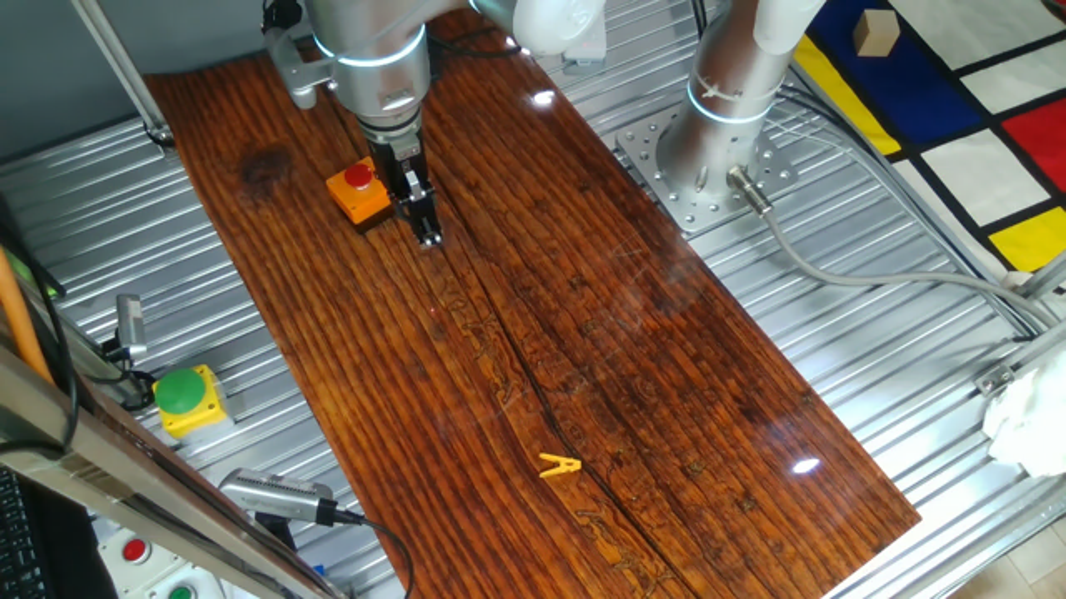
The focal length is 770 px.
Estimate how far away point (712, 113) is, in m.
1.078
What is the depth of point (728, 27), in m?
0.964
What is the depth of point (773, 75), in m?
1.006
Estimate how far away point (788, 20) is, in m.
0.910
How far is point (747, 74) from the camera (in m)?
0.996
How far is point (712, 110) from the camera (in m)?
1.074
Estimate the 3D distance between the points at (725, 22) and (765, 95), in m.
0.125
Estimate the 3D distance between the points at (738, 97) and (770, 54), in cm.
8.1
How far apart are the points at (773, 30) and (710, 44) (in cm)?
10.5
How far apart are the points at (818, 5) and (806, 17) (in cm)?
1.8
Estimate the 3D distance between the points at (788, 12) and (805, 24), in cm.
6.1
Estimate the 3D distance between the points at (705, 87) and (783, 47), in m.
0.123
